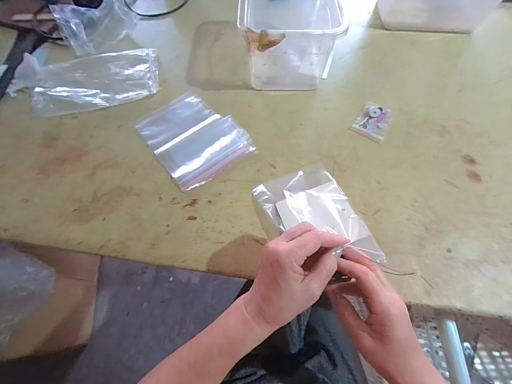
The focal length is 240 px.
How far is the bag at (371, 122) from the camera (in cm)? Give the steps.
Endpoints: (352, 123), (384, 138)
True span ≈ 6.5 cm
Apparent span = √((384 - 352)² + (138 - 123)²) = 35 px
Depth = focal length × true span / apparent span = 240 × 6.5 / 35 = 44.6 cm
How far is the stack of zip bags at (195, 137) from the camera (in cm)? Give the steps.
Endpoints: (160, 161), (231, 116)
True span ≈ 15.5 cm
Apparent span = √((231 - 160)² + (161 - 116)²) = 84 px
Depth = focal length × true span / apparent span = 240 × 15.5 / 84 = 44.3 cm
